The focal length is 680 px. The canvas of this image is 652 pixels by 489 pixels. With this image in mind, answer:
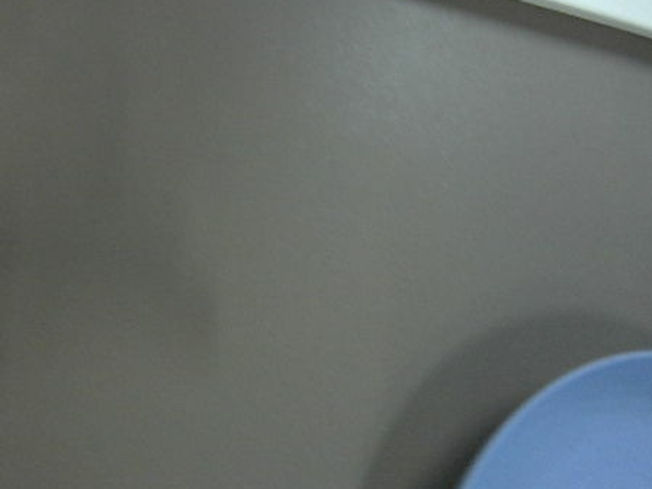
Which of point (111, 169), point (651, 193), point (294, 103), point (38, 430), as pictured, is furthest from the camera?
point (651, 193)

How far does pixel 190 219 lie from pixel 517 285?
5.56 inches

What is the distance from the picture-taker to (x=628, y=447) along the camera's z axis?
29.3 centimetres

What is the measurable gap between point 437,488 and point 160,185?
15.9cm

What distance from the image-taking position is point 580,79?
0.32 m

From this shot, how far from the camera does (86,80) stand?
0.25 metres

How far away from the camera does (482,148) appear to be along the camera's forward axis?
0.30 m

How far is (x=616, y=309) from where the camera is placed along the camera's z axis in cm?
30.8

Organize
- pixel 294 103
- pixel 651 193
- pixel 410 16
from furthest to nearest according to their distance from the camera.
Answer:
pixel 651 193, pixel 410 16, pixel 294 103

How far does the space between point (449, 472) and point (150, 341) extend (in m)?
0.13

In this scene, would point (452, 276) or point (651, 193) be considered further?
point (651, 193)

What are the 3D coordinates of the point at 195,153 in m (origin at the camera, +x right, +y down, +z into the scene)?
(-0.051, -0.035, 0.258)

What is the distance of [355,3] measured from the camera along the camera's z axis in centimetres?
29.0

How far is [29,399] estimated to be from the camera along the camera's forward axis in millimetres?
228

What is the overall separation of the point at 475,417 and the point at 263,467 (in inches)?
3.50

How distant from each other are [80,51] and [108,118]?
0.091 ft

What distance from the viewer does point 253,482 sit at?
247 millimetres

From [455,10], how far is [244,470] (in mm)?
216

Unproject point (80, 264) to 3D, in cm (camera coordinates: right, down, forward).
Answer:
(-8.8, 0.7, 23.9)

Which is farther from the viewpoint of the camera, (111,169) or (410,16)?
(410,16)

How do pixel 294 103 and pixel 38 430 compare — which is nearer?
pixel 38 430

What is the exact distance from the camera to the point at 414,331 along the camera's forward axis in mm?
275

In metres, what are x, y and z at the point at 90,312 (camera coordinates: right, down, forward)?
(-0.083, 0.024, 0.238)
